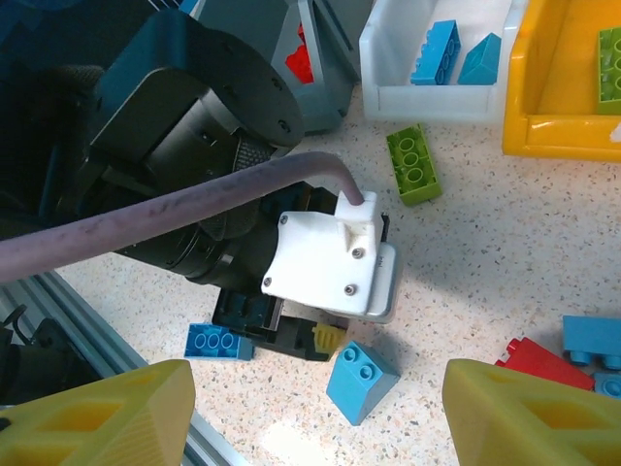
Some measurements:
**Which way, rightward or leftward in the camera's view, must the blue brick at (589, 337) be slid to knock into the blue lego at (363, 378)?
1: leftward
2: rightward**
1: leftward

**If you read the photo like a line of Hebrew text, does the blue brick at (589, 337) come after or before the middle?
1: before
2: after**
1: before

